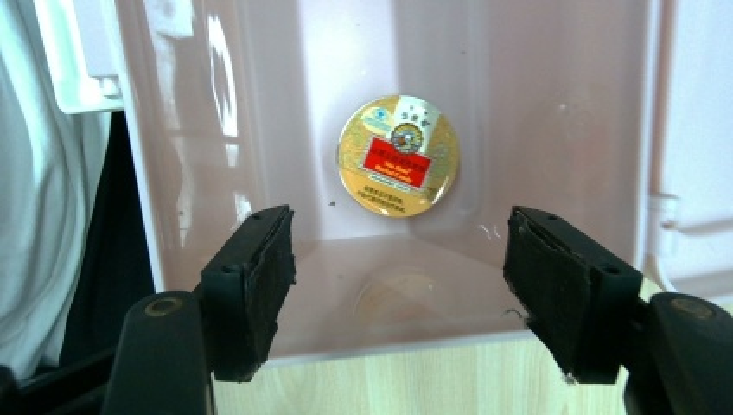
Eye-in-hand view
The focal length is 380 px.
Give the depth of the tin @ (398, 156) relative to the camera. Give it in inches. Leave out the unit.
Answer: 8.4
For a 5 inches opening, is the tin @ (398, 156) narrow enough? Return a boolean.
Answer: True
